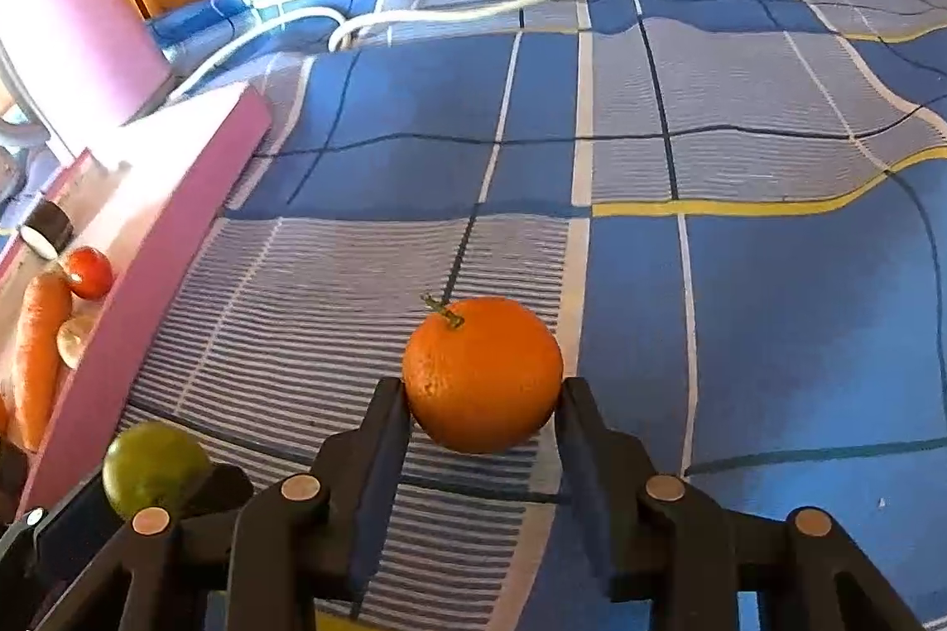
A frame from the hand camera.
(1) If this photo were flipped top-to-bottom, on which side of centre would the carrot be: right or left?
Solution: left
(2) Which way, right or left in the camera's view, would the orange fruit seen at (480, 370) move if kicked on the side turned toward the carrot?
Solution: right
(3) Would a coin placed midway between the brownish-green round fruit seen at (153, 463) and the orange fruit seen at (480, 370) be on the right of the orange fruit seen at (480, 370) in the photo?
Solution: no
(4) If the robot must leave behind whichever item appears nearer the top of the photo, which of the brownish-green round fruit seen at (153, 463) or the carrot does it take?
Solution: the brownish-green round fruit
